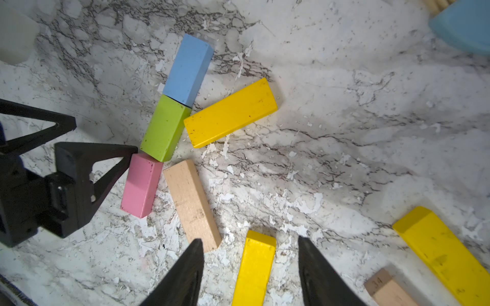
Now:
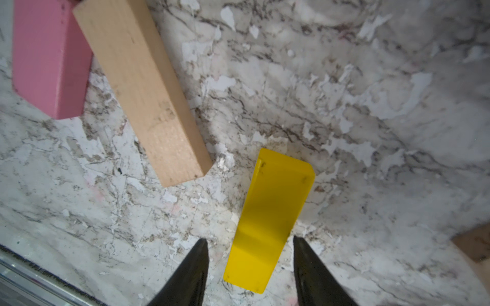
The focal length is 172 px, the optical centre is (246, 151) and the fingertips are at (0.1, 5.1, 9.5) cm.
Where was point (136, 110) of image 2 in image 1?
[184, 213]
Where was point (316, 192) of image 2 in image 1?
[281, 256]
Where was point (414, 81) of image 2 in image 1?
[315, 196]
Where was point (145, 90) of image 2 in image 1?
[190, 204]
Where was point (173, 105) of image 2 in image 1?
[203, 210]
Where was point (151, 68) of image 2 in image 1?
[195, 194]
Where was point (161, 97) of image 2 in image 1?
[198, 207]
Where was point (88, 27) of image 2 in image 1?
[167, 176]
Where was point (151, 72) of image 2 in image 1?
[195, 195]
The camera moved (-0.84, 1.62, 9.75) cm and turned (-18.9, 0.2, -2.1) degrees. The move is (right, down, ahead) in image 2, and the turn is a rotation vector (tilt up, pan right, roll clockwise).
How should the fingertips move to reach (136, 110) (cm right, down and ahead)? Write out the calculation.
In image 1: (184, 213)
Lens distortion: small
With the camera's turn undone = (184, 213) rotated by (18.9, -0.2, 2.1) degrees = (186, 152)
Shift in x = 186 − 136 = 50 px
Pixels from centre = 186 − 246 = -60 px
Depth = (focal length × move right − pixels from centre × move ahead) ÷ shift = (172 × (-0.84) − (-60) × 9.75) ÷ 50 = (-144.48 − (-585)) ÷ 50 = 440.52 ÷ 50 = 8.8 cm
Right of the camera = (x − centre x) × depth ÷ focal length = (136 − 246) × 8.8 ÷ 172 = -5.6 cm
Down from the camera = (y − centre y) × depth ÷ focal length = (110 − 151) × 8.8 ÷ 172 = -2.1 cm
From the fingertips = (right, down, depth) − fingertips = (-5.6, -2.1, 8.8) − (0.1, 5.1, 9.5) = (-5.7, -7.2, -0.7) cm
Between the fingers? no
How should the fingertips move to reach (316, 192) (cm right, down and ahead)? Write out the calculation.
In image 1: (281, 256)
Lens distortion: small
With the camera's turn undone = (281, 256) rotated by (18.9, -0.2, 2.1) degrees = (274, 190)
Shift in x = 274 − 316 = -42 px
Pixels from centre = 274 − 246 = 28 px
Depth = (focal length × move right − pixels from centre × move ahead) ÷ shift = (172 × (-0.84) − 28 × 9.75) ÷ (-42) = (-144.48 − 273) ÷ (-42) = -417.48 ÷ (-42) = 9.9 cm
Right of the camera ≈ 4.0 cm
Down from the camera ≈ 2.2 cm
From the fingertips = (right, down, depth) − fingertips = (4.0, 2.2, 9.9) − (0.1, 5.1, 9.5) = (3.9, -2.9, 0.4) cm
Between the fingers? no
